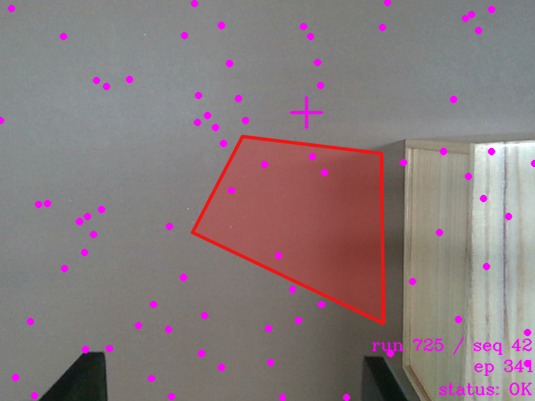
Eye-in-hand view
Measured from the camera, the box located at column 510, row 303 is 42 cm away.
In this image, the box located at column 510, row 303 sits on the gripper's right.
